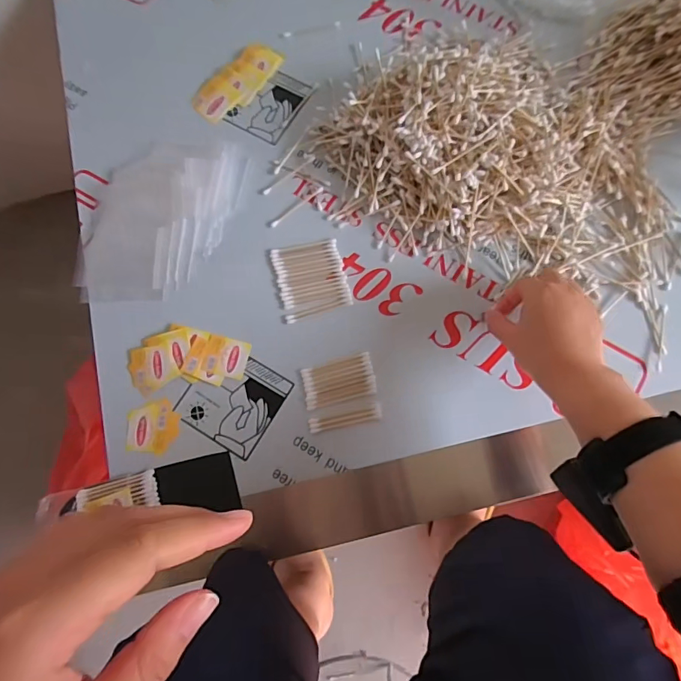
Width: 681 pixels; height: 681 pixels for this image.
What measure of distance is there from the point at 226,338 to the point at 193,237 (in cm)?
12.2

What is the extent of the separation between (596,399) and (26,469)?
46.15 inches

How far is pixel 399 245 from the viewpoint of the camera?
49.3 cm

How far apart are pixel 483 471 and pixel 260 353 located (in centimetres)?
30.5

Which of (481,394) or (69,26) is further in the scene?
(69,26)

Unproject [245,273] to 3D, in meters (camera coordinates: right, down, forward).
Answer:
(-0.103, -0.073, 0.492)

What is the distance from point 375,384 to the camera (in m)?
0.46

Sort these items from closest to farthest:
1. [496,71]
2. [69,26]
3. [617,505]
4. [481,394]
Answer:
[617,505] → [481,394] → [496,71] → [69,26]

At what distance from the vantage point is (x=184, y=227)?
0.50m

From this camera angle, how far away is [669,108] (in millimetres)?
506

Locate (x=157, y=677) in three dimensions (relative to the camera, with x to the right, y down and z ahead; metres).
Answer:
(-0.067, 0.123, 0.165)

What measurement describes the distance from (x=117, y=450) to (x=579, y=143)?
0.58m

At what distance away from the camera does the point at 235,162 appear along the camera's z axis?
52.3 centimetres

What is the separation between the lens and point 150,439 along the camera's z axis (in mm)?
454

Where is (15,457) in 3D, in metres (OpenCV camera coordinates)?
(-0.726, 0.262, 1.012)

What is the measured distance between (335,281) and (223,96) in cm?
27.8

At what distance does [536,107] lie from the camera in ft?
1.59

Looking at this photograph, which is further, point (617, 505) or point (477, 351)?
point (477, 351)

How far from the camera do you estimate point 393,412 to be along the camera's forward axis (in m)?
0.45

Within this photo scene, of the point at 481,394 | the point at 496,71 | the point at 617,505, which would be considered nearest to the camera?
the point at 617,505

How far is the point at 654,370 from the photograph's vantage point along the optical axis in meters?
0.45

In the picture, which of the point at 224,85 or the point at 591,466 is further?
the point at 224,85

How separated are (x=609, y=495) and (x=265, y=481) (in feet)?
0.95
